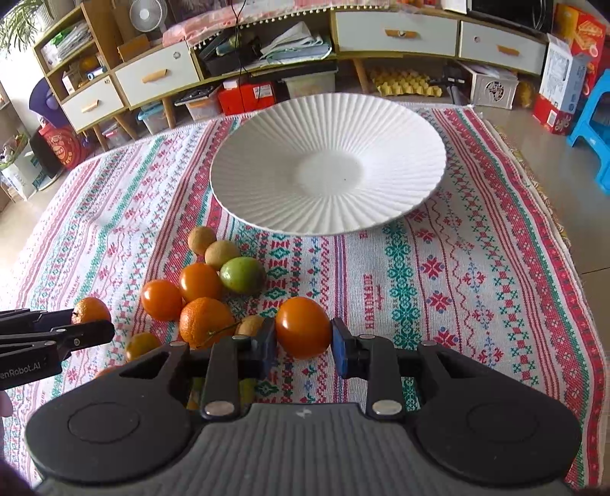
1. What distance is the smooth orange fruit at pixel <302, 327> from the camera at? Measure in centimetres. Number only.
12.8
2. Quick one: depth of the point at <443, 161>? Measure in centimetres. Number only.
20.0
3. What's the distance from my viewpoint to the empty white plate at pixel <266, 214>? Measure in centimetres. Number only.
21.2
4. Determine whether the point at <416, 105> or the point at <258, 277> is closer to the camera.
point at <258, 277>
